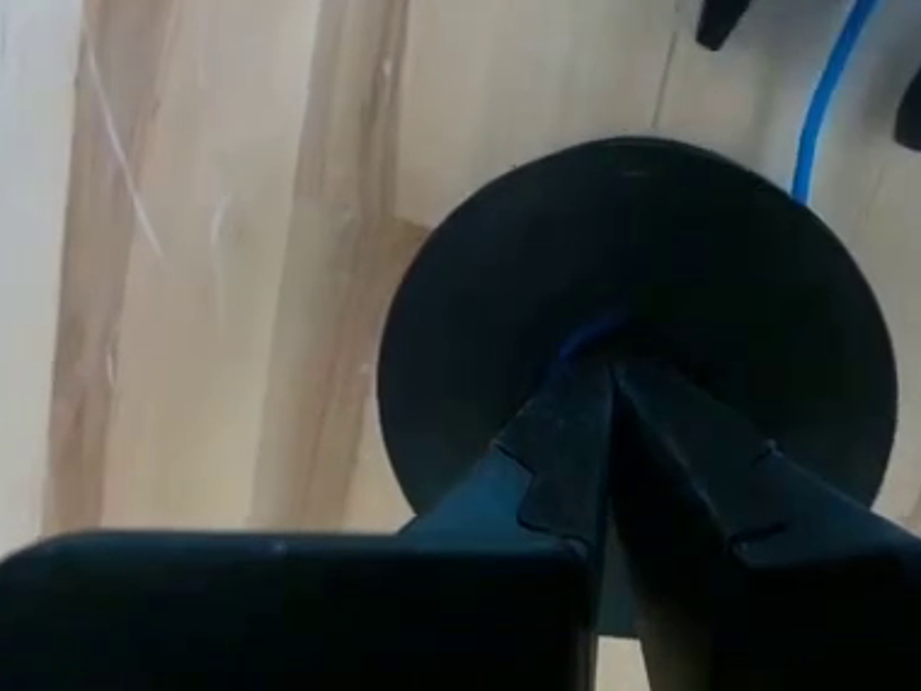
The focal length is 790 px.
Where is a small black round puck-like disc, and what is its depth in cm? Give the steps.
Position in the image: (631, 231)
Edge pixels: (387, 327), (882, 318)
Apparent span = sqrt((882 - 387)^2 + (327 - 318)^2) = 495 px
Physical span ≈ 7.4 cm
Distance = focal length * physical span / apparent span = 790 * 7.4 / 495 = 11.8 cm
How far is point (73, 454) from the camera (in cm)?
14.7
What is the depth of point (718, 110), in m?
0.12
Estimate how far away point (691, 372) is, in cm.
11.2
